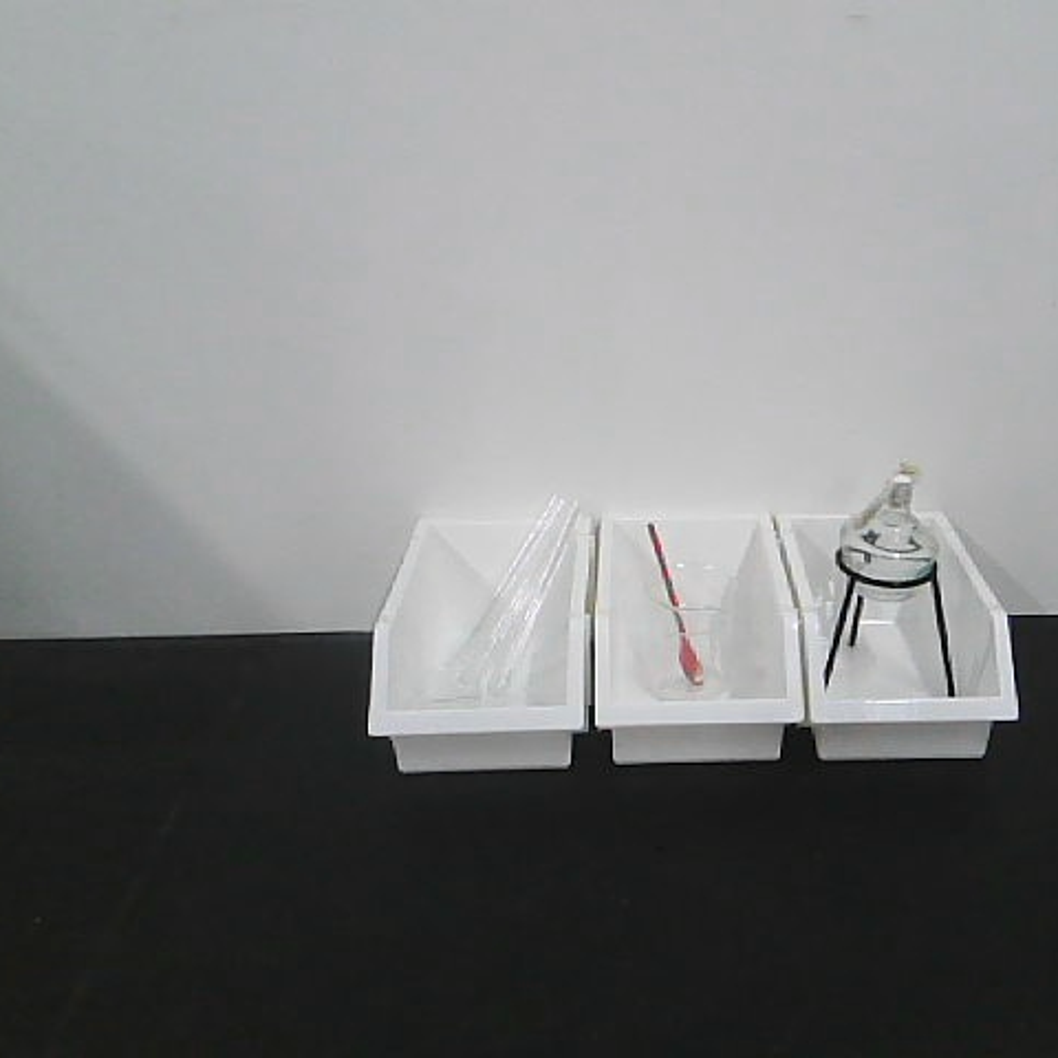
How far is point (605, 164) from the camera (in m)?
0.857
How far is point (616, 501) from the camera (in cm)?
97.6
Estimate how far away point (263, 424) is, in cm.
93.4
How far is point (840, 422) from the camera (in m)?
0.948
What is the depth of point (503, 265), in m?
0.882
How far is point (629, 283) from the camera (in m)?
0.897
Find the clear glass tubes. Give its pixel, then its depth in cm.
(525, 598), 97.0 cm
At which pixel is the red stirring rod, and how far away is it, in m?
(688, 653), 0.928 m
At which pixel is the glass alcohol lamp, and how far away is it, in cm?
(889, 527), 85.1 cm
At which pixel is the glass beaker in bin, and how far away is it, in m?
(686, 640), 0.927 m
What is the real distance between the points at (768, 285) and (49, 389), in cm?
60.6
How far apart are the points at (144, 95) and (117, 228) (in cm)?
10.5
